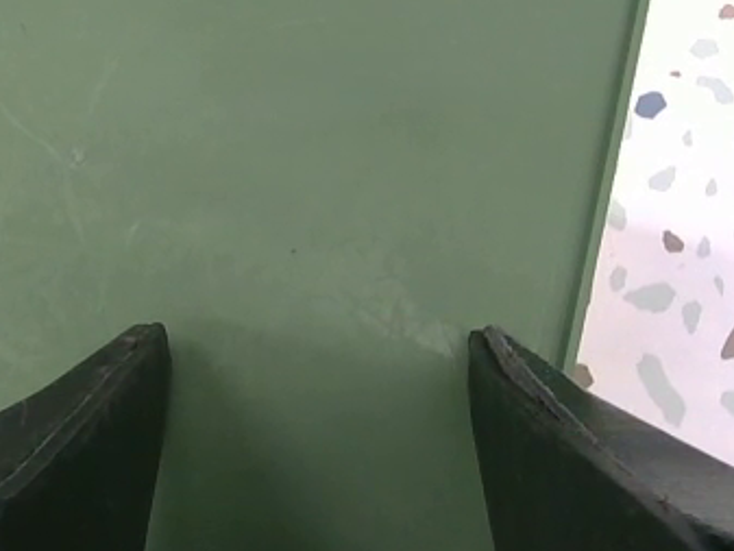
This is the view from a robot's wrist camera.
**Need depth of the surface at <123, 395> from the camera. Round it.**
About 4in from the camera.

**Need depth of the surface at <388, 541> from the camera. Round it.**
About 6in from the camera.

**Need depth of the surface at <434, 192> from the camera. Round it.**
About 6in from the camera.

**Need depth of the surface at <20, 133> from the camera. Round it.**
About 6in from the camera.

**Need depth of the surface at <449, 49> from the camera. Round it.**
About 6in from the camera.

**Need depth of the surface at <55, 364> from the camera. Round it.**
About 6in from the camera.

